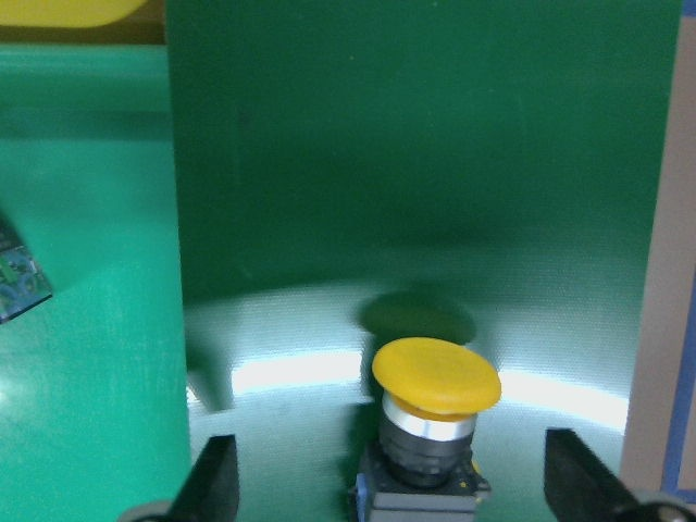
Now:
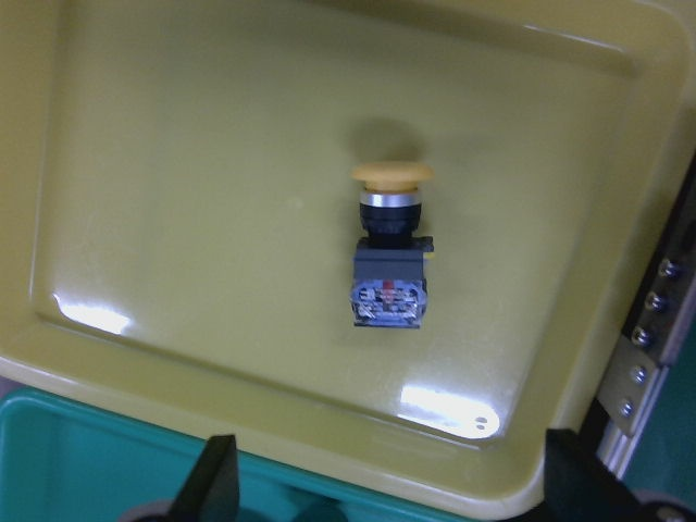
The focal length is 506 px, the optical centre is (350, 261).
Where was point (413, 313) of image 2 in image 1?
out of view
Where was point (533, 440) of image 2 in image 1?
out of view
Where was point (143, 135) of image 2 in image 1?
out of view
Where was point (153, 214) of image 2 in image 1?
out of view
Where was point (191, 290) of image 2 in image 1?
out of view
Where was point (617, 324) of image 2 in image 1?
out of view
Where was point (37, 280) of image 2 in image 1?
out of view
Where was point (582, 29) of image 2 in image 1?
out of view
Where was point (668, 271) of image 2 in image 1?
out of view
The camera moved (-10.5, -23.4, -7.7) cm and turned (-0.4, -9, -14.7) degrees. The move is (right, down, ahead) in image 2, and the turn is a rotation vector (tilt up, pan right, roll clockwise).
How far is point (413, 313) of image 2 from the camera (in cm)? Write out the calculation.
In image 1: out of view, so can't triangulate
Estimated depth ≈ 24.1 cm
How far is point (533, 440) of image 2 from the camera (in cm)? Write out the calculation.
In image 1: out of view, so can't triangulate
Estimated depth ≈ 25.5 cm
